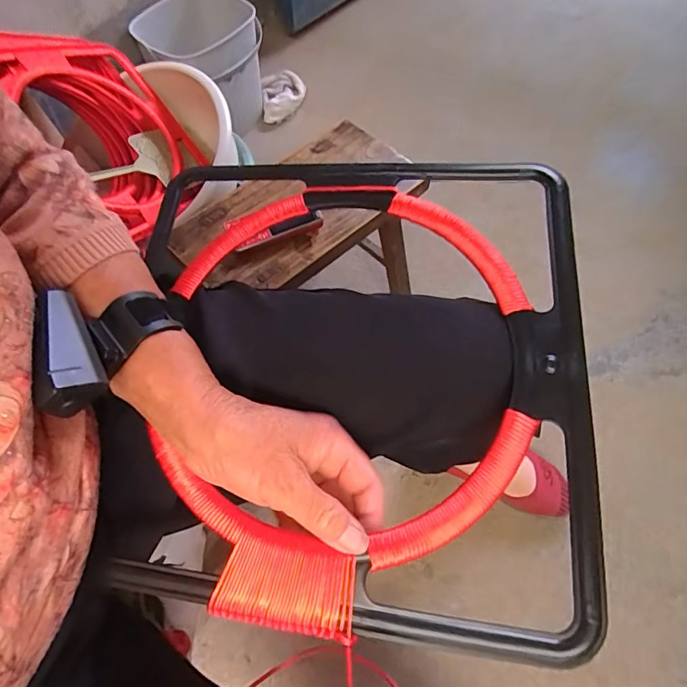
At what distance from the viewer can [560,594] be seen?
0.676 metres

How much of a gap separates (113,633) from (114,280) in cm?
24.8

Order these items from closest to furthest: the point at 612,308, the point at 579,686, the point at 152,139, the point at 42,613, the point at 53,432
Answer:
the point at 42,613
the point at 53,432
the point at 579,686
the point at 152,139
the point at 612,308

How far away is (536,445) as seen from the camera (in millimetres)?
785

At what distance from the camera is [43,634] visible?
237 millimetres

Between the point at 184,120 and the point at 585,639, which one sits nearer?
the point at 585,639

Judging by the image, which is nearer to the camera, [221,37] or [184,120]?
[184,120]

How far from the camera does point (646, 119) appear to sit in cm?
107.7

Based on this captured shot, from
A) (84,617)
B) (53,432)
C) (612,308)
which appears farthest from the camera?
(612,308)

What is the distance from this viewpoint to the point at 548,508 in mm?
723

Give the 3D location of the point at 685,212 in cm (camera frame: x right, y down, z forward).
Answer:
(74.4, -29.0, 101.4)

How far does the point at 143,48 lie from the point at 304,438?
1.110 meters

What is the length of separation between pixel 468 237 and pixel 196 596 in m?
0.298

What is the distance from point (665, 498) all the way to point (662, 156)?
763mm

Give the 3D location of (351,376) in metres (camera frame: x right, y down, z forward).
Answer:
(0.005, 0.022, 0.313)

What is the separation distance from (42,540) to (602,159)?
1260 mm

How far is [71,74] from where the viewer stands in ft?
2.423

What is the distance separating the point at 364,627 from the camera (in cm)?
26.1

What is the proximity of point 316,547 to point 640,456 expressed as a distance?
74.4 centimetres

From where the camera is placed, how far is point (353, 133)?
28.87 inches

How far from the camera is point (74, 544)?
9.98 inches

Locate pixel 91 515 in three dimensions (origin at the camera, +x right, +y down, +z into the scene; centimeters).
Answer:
(-15.2, 10.3, 26.6)
